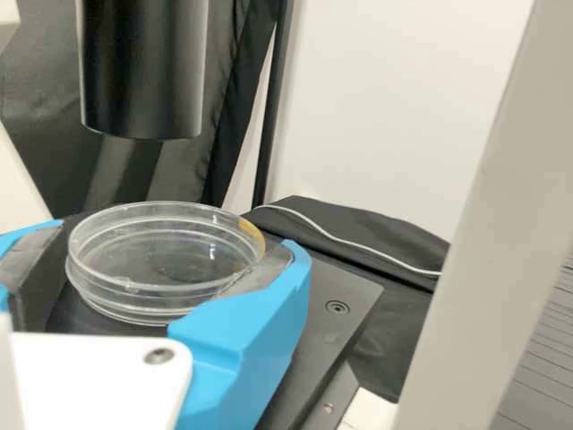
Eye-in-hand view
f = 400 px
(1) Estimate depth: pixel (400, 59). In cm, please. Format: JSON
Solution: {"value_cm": 77.4}
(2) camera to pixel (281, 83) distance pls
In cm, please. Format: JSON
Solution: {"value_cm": 91.6}
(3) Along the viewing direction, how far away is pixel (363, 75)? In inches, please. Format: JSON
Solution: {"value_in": 32.2}
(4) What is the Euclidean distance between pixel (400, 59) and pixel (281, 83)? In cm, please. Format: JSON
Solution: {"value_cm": 26.9}
